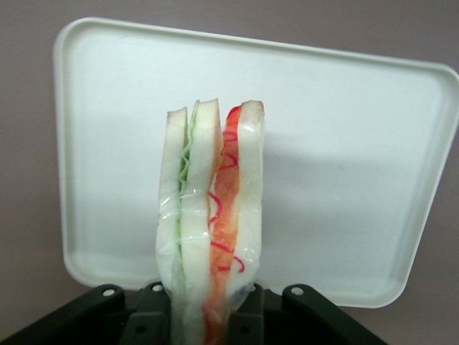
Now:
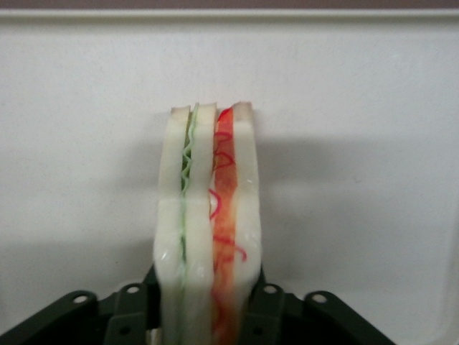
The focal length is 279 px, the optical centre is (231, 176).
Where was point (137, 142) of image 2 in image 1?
hidden
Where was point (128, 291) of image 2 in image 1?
on the gripper
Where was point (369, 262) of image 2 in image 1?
[343, 229]
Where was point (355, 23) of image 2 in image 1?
[356, 61]
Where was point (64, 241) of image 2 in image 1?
[136, 178]
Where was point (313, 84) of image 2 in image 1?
[322, 97]
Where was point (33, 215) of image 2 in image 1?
[120, 157]
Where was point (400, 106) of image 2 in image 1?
[379, 121]
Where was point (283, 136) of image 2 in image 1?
[296, 129]
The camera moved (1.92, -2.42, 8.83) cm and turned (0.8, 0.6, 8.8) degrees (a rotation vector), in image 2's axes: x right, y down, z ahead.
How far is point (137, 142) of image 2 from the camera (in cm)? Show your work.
In image 1: hidden, so can't triangulate
Depth ≈ 18.1 cm
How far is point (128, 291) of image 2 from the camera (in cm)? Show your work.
In image 1: it moves with the camera, so can't triangulate
Depth ≈ 11.4 cm
